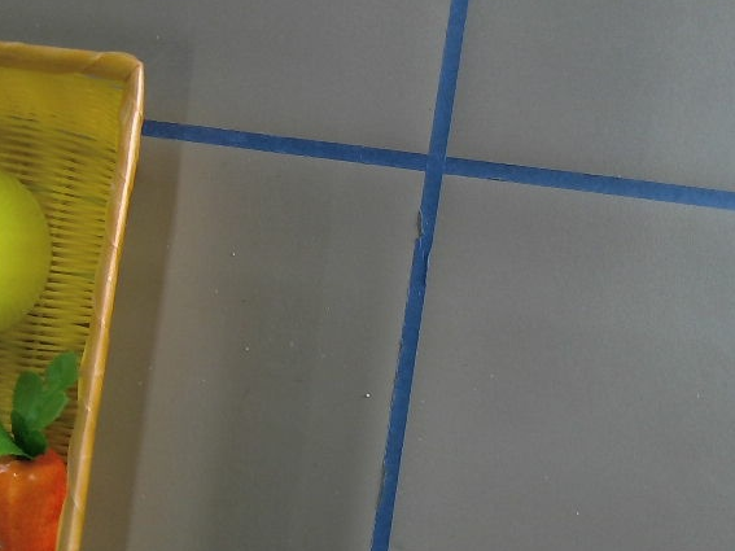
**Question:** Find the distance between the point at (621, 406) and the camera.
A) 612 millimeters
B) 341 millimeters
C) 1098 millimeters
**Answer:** B

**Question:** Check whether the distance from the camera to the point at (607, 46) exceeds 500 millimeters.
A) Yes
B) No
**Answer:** B

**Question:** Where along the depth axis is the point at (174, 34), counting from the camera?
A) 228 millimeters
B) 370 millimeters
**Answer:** B

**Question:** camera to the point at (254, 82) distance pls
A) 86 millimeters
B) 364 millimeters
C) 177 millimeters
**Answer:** B

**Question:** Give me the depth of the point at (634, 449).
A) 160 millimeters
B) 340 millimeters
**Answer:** B

